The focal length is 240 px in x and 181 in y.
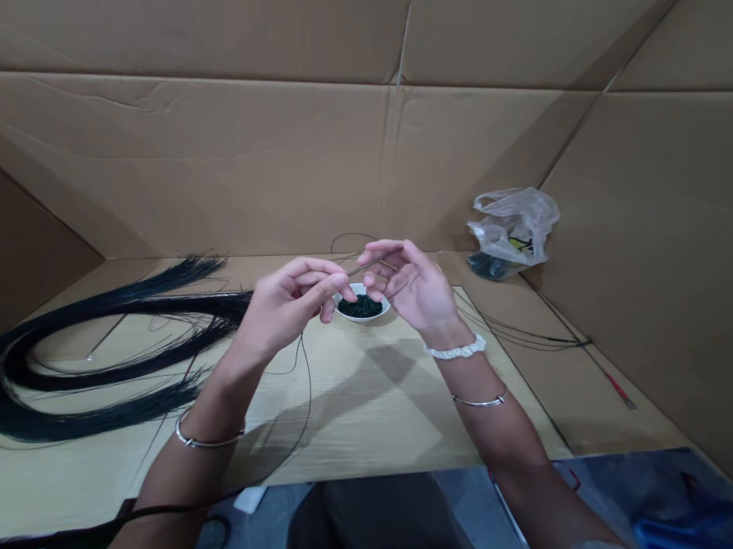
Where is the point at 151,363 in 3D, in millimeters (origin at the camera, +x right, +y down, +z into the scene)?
(-354, 195, 382)

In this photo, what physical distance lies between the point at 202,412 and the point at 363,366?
0.255 metres

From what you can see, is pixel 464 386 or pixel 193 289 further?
pixel 193 289

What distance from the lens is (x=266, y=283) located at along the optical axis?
0.641 ft

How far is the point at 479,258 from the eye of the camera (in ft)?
2.019

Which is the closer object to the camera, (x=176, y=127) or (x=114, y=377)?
(x=114, y=377)

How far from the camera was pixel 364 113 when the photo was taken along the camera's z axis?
17.17 inches

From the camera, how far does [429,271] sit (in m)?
0.218

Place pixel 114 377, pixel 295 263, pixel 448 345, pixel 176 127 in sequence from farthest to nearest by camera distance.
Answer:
pixel 176 127, pixel 114 377, pixel 448 345, pixel 295 263

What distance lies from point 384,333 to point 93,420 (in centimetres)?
44.9

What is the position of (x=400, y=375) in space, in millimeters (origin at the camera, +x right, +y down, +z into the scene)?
(56, 223, 398)

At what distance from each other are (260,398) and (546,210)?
2.232ft

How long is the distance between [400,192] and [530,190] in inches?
10.16

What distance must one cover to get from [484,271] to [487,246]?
149 millimetres

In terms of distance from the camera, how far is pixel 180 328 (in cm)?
44.8

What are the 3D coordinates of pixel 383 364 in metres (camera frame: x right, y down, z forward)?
(0.028, 0.204, 0.410)

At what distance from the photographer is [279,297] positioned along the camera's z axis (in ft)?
0.634

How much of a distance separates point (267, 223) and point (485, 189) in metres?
0.519

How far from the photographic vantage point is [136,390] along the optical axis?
348 mm

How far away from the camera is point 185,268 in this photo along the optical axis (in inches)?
22.84

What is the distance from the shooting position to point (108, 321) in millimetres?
461

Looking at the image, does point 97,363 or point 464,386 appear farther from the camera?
point 97,363

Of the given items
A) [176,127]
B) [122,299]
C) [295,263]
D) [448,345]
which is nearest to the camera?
[295,263]
